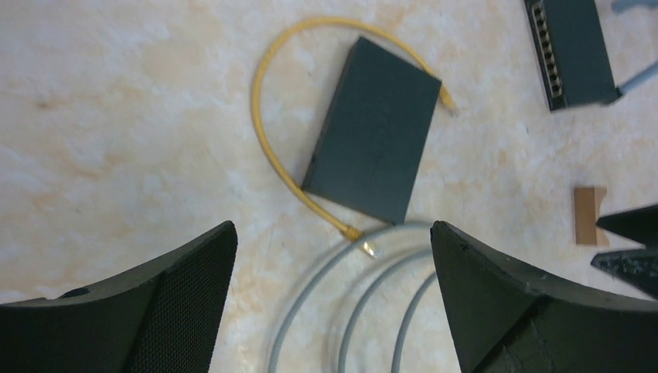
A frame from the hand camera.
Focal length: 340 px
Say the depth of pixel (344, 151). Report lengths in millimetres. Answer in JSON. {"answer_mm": 302}
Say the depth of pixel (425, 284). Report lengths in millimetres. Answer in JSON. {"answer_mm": 342}
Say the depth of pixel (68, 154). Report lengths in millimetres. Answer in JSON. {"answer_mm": 251}
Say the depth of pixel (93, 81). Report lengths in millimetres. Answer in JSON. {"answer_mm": 261}
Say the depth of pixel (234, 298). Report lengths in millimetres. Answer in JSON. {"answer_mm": 283}
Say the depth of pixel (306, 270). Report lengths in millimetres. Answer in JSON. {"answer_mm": 307}
